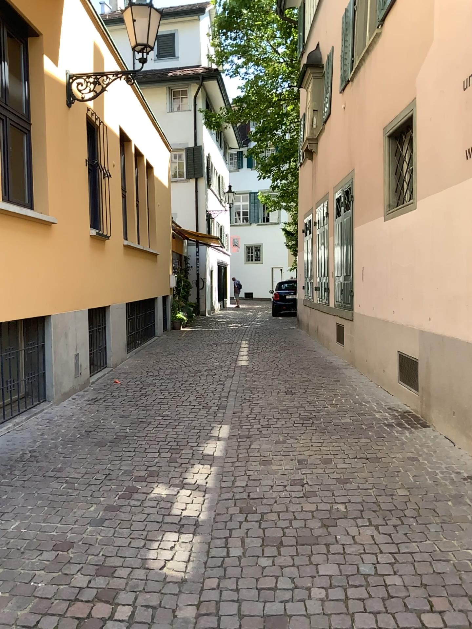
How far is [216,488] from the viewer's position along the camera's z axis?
369cm

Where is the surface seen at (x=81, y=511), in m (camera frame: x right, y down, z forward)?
(-0.98, 1.25, 3.30)

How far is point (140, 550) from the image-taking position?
9.36 feet

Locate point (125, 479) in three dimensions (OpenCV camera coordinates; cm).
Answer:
(-81, 122, 383)

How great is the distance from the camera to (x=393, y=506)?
3.30m

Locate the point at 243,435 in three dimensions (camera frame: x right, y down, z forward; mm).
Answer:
(59, 1134, 4863)

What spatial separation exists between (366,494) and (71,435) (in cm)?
267

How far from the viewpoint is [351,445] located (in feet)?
14.6

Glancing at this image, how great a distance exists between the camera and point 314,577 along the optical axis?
102 inches

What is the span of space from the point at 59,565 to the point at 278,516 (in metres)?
1.29

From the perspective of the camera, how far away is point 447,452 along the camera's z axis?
4.24 metres

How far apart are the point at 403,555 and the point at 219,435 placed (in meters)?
2.38

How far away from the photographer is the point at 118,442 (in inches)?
182

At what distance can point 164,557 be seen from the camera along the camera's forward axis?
9.14ft

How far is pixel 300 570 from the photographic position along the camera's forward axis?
2648 millimetres
